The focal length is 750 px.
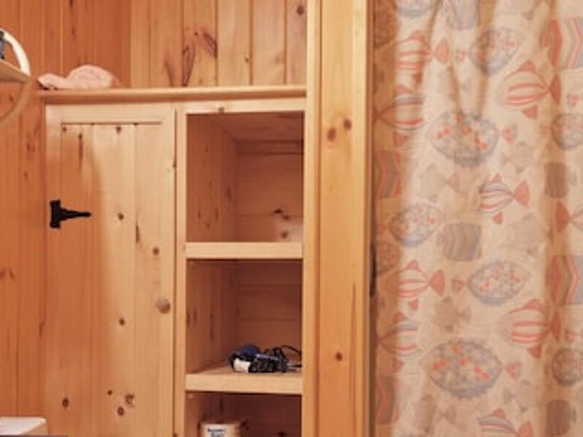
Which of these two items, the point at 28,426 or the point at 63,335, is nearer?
the point at 28,426

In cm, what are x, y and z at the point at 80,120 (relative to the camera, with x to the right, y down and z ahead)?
(-63, -29, 228)

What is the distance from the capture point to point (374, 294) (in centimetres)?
204

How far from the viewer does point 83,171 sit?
2.27 metres

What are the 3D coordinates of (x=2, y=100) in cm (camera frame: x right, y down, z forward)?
(-78, -32, 205)

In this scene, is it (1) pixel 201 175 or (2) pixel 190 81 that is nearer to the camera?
(1) pixel 201 175

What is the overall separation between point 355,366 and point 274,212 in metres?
0.90

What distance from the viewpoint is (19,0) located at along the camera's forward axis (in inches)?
84.2

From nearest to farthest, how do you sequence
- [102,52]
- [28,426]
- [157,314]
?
[28,426]
[157,314]
[102,52]

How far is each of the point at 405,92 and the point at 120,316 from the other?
1.05 meters

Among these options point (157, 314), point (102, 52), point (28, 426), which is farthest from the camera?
point (102, 52)

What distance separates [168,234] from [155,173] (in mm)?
185

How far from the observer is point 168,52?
2868mm

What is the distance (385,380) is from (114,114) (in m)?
1.12

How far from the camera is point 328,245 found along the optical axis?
6.56ft

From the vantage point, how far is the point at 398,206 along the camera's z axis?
2050 mm

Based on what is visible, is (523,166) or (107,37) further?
(107,37)

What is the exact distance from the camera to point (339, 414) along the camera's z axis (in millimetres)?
1944

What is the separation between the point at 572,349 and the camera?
1.95 metres

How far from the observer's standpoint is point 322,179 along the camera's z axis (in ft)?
6.63

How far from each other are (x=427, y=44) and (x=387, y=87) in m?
0.15

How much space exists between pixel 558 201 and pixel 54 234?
1.45m

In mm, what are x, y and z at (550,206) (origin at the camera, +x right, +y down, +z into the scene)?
(688, -30, 1983)
